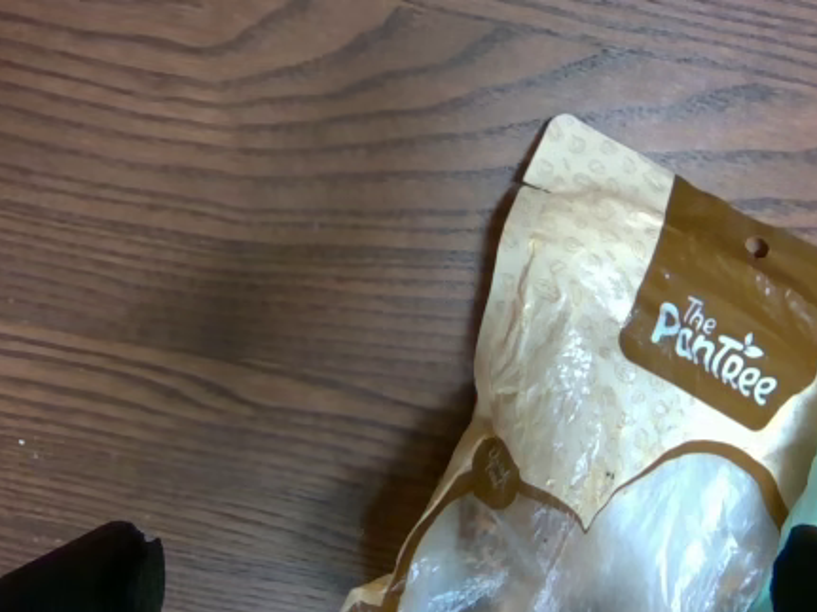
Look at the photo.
- How far forward is the tan Pantree snack bag near (685, 334), measured from the fingertips along where the gripper points?
- 94 mm
- teleop check: sideways distance from claw to the tan Pantree snack bag near (685, 334)?
- Right by 71 mm
